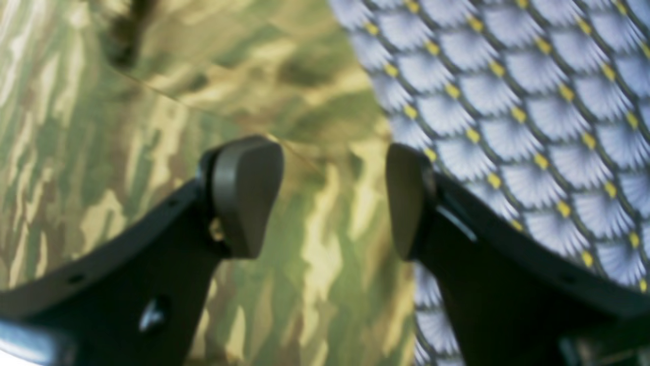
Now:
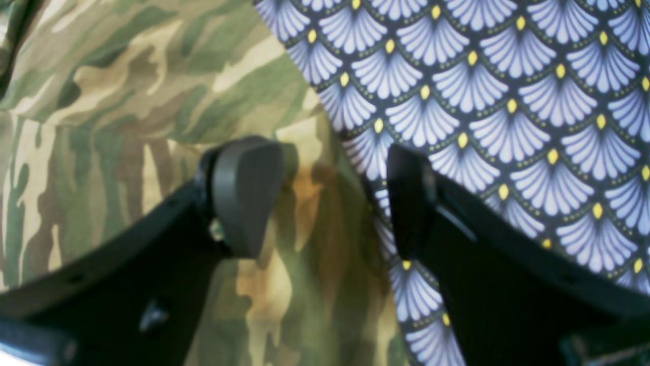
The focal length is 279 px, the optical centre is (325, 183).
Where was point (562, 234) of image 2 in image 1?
hidden
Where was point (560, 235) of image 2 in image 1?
hidden
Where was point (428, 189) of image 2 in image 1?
on the gripper
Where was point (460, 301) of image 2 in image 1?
on the gripper
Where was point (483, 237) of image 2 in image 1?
on the gripper
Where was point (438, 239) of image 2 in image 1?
on the gripper
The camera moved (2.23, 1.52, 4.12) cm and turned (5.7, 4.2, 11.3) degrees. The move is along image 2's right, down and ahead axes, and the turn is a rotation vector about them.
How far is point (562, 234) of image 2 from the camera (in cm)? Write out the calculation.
Match in image 1: hidden, so can't triangulate
Depth by eye ≈ 12.7 cm
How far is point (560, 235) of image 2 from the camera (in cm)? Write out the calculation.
Match in image 1: hidden, so can't triangulate
Depth by eye ≈ 12.7 cm
